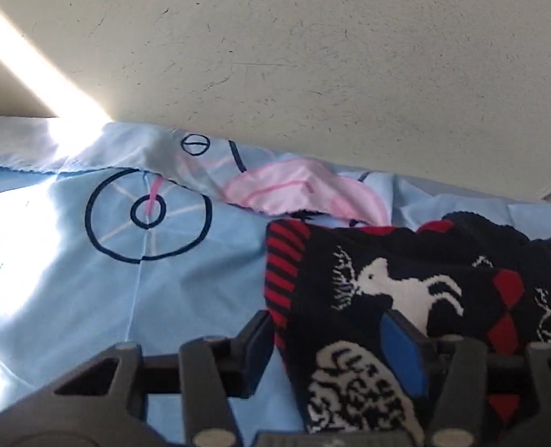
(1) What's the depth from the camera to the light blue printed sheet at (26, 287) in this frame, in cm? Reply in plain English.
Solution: The light blue printed sheet at (26, 287) lies at roughly 18.1 cm from the camera.
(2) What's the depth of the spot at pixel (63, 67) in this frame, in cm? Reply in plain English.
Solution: The spot at pixel (63, 67) lies at roughly 26.3 cm from the camera.
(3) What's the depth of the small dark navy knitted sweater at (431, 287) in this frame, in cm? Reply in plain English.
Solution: The small dark navy knitted sweater at (431, 287) lies at roughly 19.6 cm from the camera.
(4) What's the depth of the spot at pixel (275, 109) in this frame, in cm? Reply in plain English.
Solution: The spot at pixel (275, 109) lies at roughly 29.8 cm from the camera.
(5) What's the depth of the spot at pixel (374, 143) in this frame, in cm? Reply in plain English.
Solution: The spot at pixel (374, 143) lies at roughly 31.9 cm from the camera.
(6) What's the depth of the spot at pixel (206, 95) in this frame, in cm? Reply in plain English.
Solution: The spot at pixel (206, 95) lies at roughly 28.9 cm from the camera.
